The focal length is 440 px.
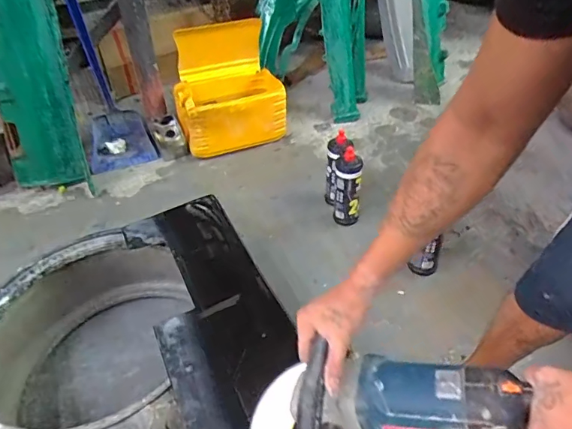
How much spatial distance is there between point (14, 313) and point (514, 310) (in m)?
1.079

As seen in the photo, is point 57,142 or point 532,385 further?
point 57,142

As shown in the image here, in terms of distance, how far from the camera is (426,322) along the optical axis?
143.8cm

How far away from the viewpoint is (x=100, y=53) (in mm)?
2262

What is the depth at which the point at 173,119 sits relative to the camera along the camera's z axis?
1919mm

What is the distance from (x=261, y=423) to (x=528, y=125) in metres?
0.566

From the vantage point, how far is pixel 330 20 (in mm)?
1638

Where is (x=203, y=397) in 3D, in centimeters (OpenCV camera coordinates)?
(-14.1, 31.4, 76.0)

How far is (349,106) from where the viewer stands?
1.915 m

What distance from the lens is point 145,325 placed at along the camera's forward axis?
1.187 meters

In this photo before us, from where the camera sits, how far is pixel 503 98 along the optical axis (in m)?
0.370

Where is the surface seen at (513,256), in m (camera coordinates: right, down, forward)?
(0.738, 0.138, 1.439)

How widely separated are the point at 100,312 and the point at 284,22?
1.530 metres

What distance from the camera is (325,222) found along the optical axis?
56.27 inches

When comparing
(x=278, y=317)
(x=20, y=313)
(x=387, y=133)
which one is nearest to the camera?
(x=278, y=317)

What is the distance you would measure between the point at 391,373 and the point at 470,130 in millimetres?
308

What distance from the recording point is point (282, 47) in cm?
202.7

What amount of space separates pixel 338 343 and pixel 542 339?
41.2cm

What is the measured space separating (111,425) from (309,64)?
6.623 ft

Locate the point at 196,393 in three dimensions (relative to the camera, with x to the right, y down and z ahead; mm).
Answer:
(-155, 309, 764)

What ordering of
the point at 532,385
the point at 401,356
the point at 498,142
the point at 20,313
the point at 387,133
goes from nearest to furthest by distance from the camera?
the point at 498,142 < the point at 532,385 < the point at 20,313 < the point at 401,356 < the point at 387,133

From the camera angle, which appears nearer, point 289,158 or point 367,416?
point 367,416

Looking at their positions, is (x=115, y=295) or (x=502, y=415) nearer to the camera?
(x=502, y=415)
